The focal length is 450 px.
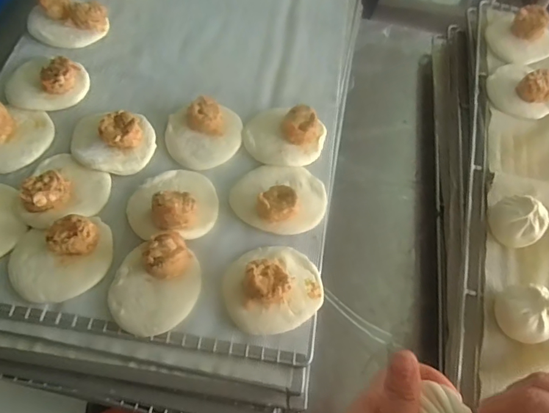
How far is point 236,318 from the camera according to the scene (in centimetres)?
39.6

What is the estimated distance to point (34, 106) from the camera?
1.575 feet

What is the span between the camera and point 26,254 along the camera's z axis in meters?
0.408

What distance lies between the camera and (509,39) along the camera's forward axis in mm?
586

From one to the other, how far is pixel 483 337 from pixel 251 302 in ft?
0.696

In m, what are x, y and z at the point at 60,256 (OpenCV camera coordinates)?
(-0.194, 0.046, 0.404)

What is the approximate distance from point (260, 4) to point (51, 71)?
284mm

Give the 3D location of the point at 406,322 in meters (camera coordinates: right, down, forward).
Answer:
(0.150, 0.132, 0.508)

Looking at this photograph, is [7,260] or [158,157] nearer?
[7,260]

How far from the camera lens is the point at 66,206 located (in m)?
0.431

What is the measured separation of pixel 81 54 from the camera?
53.5 centimetres

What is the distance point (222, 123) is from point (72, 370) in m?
0.280

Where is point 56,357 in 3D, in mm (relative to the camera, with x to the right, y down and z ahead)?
(-190, 131, 388)

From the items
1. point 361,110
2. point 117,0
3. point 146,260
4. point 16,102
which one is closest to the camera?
point 146,260

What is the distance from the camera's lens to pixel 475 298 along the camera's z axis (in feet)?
1.382

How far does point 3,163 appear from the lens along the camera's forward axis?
17.77 inches

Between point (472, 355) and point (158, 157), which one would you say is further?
point (158, 157)

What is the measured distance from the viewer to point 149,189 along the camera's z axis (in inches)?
17.73

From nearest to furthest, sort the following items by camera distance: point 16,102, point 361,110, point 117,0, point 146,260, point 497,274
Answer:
point 146,260 → point 497,274 → point 16,102 → point 117,0 → point 361,110

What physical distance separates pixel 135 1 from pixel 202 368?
1.540 ft

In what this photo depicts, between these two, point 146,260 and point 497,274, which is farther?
point 497,274

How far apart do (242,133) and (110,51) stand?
20.5cm

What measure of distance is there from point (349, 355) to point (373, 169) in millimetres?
252
